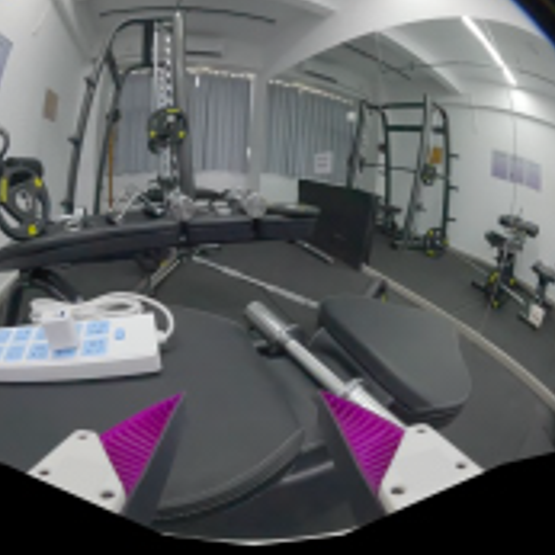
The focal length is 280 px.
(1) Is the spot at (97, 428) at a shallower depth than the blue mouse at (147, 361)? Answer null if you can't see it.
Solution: null
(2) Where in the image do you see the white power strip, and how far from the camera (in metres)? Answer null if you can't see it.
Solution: (97, 348), 0.29m
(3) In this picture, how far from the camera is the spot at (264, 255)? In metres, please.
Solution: 2.62
